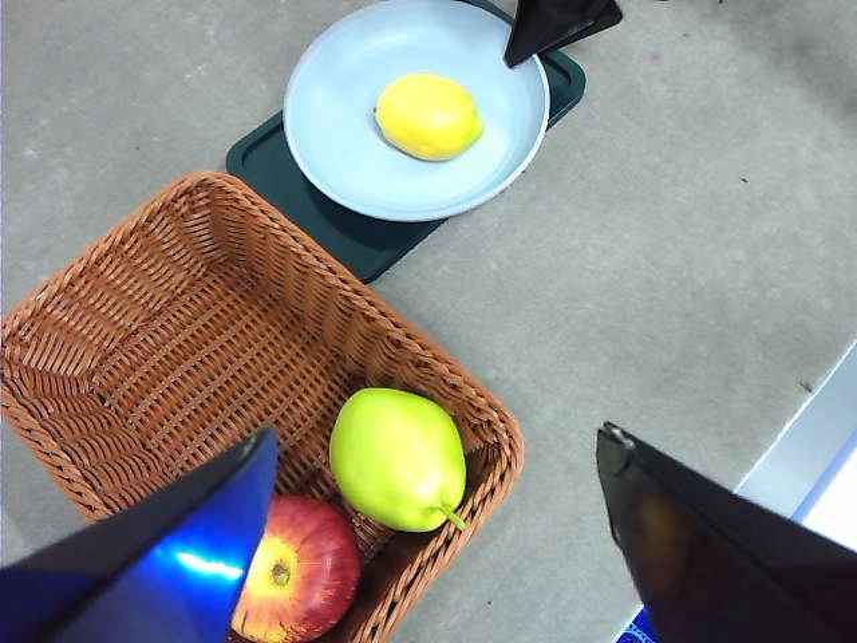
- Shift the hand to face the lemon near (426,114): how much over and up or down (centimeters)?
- 1.0 cm left, 5.8 cm up.
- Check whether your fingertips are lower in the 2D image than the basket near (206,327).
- Yes.
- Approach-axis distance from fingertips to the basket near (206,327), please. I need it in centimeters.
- 29.6 cm.
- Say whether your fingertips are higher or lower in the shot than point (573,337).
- Lower.
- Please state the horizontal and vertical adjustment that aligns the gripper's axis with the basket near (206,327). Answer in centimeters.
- 16.4 cm left, 8.3 cm down.
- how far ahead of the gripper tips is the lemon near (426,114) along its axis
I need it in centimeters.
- 35.9 cm.
